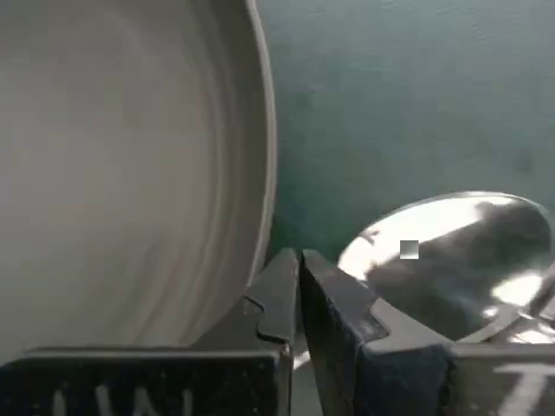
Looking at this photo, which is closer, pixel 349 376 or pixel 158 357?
pixel 158 357

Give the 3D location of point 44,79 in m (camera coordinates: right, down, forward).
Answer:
(-0.079, -0.044, 0.125)

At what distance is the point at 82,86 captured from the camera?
0.124m

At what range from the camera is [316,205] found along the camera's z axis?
5.24 inches

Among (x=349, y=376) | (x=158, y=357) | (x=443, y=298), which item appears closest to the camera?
(x=158, y=357)

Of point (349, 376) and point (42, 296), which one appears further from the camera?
point (42, 296)

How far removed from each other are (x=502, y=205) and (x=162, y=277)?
4.32 inches

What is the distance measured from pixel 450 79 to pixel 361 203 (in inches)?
2.08

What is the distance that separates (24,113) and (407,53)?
0.134 m

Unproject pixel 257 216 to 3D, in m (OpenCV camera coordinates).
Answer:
(-0.006, 0.003, 0.114)

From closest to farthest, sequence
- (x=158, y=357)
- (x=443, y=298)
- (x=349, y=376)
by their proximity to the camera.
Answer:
(x=158, y=357), (x=349, y=376), (x=443, y=298)

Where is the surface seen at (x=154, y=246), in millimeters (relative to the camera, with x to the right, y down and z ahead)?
(-40, 13, 123)

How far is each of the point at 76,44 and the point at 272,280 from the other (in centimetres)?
10.4

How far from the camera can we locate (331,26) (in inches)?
5.47

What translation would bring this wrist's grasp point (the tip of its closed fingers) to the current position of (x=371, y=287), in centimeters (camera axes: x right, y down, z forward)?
(2.1, 0.6, 0.9)

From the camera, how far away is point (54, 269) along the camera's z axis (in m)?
0.126

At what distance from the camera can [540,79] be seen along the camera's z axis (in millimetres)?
128

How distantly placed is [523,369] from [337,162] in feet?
0.337

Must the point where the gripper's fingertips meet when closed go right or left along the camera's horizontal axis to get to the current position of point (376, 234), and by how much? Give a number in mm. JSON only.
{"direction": "right", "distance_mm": 23}

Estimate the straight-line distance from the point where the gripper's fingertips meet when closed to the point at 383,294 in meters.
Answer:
0.027

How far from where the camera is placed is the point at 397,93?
133 mm

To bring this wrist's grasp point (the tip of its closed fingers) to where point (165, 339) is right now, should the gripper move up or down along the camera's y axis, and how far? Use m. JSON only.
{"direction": "down", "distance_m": 0.024}

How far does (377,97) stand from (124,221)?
3.82 inches

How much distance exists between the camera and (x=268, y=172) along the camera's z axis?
0.112 m

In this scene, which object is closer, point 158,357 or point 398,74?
point 158,357

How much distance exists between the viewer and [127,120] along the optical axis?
4.88 inches

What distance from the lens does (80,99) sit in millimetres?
125
